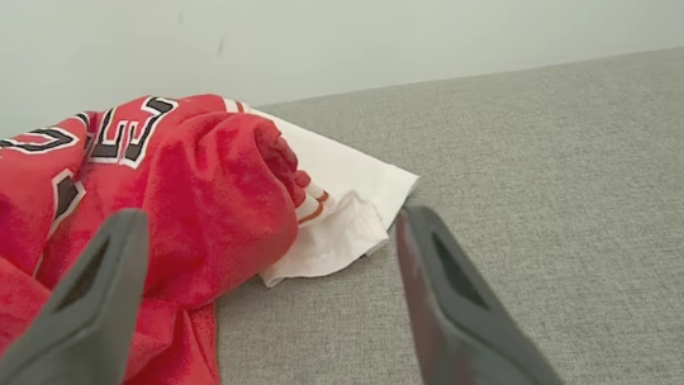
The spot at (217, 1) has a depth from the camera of 61.8 cm.
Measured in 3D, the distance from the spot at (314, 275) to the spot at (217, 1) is 43.1 cm.
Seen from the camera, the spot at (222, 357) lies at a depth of 23.9 cm.
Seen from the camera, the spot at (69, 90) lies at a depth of 66.4 cm.
